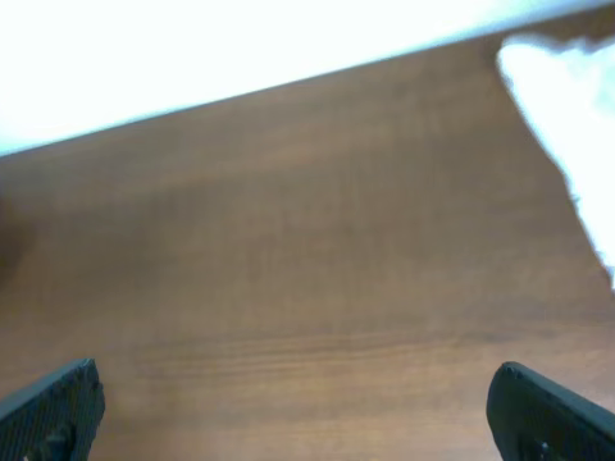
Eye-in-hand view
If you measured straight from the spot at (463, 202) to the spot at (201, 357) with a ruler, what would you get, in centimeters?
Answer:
37.1 cm.
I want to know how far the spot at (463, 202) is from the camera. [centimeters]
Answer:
50.8 cm.
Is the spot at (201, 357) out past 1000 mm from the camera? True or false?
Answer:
False.
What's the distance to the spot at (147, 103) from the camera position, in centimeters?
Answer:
66.6 cm.
